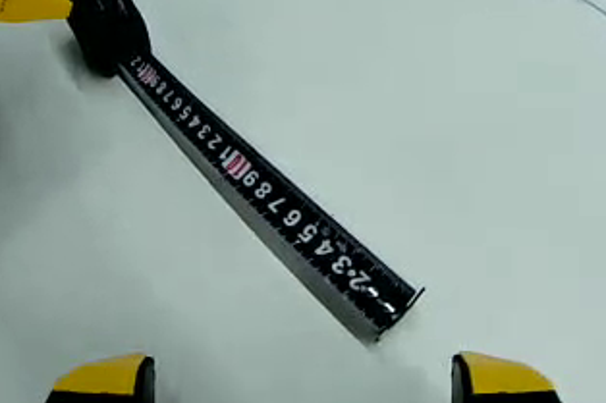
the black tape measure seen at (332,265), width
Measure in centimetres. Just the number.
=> 2.8
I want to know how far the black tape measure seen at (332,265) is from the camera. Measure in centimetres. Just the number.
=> 16.1
